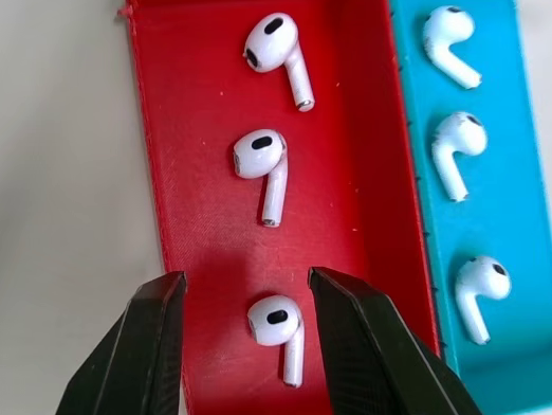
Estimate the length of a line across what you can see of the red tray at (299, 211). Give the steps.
Real size ≈ 9.3 cm
Opposite edges: (160, 234), (414, 193)
Size in pixels = √((414 - 160)² + (234 - 193)²) = 257 px
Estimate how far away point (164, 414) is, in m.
0.07
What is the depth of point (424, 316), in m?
0.15
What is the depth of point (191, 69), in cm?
16.2
